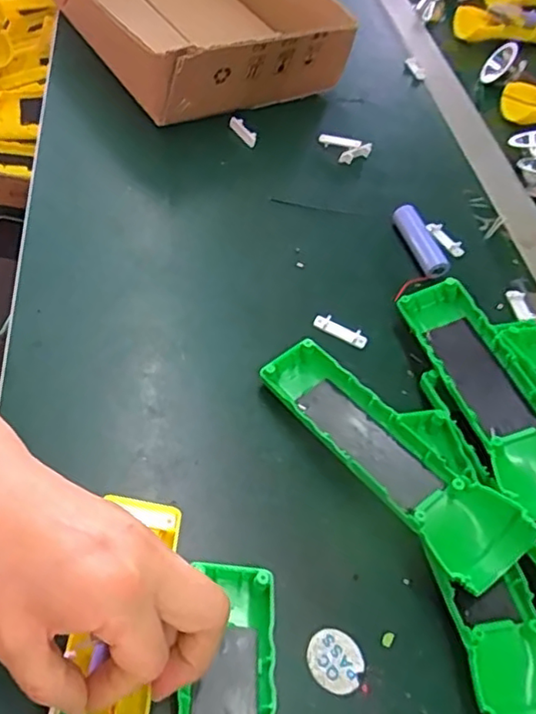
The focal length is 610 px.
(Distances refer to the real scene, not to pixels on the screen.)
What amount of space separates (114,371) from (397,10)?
656 millimetres

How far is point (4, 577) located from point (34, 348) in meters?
0.19

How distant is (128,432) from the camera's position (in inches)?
14.15

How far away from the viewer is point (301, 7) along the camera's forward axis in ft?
2.04

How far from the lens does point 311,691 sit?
0.31m

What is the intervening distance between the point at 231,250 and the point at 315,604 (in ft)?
0.85

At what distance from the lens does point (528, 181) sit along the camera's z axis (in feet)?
1.94

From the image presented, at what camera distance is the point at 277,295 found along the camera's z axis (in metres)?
0.45

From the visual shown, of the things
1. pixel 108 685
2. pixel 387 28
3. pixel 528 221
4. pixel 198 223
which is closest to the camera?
pixel 108 685

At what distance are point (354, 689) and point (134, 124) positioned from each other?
0.47 m

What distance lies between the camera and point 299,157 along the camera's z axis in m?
0.55

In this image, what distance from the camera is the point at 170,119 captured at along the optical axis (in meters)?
0.53

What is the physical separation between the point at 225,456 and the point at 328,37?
408 millimetres

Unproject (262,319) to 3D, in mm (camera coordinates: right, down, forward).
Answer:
(-7, -27, 434)

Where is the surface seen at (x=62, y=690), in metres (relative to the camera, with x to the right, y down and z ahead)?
(-0.080, 0.127, 0.231)

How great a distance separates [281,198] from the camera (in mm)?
515

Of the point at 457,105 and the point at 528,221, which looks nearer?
the point at 528,221

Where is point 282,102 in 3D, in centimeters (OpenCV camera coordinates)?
(1.1, -24.9, 58.9)

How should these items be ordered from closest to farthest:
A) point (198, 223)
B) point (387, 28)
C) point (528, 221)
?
point (198, 223)
point (528, 221)
point (387, 28)

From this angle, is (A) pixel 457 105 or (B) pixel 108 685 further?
(A) pixel 457 105

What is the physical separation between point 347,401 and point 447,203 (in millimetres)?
252

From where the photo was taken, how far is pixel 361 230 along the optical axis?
0.51m

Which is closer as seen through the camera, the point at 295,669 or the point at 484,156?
the point at 295,669
